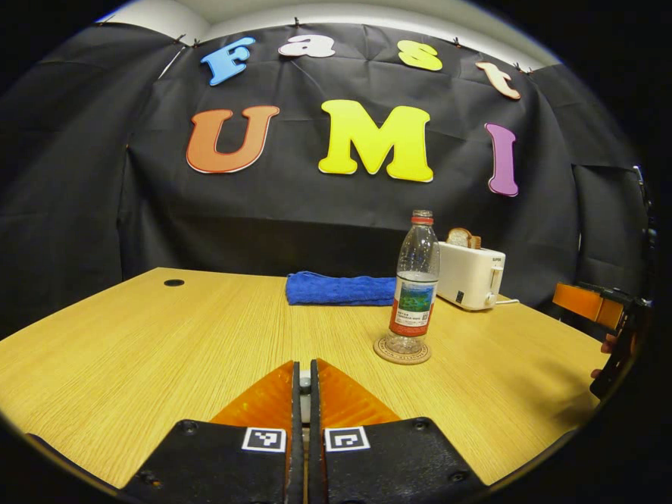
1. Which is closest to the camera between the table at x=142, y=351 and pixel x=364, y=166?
table at x=142, y=351
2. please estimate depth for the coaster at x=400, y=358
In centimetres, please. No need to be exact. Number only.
27
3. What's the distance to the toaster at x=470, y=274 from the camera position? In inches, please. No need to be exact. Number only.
18
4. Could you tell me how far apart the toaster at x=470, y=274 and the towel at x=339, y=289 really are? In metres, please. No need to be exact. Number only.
0.29
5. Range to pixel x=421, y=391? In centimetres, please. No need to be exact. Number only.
21
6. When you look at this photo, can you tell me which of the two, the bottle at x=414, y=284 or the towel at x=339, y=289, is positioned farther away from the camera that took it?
towel
